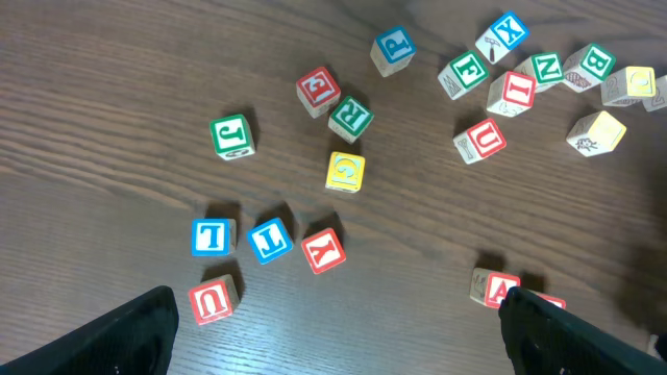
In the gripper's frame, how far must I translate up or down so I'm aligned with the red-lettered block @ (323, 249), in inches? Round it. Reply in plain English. The up/down move of the end effector in its own frame that lines it up with the red-lettered block @ (323, 249) is 4 inches down.
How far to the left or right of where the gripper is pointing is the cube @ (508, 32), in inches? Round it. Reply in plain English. The side offset from the fingertips to the cube @ (508, 32) works out to 6 inches to the right.
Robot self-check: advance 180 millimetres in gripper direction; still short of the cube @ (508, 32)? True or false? True
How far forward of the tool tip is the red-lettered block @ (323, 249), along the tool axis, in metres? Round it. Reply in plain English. Measured along the approach axis, the fingertips are short of the red-lettered block @ (323, 249) by 0.16 metres.
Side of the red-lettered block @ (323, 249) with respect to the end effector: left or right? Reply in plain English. Compared with the jaws, the red-lettered block @ (323, 249) is off to the left.
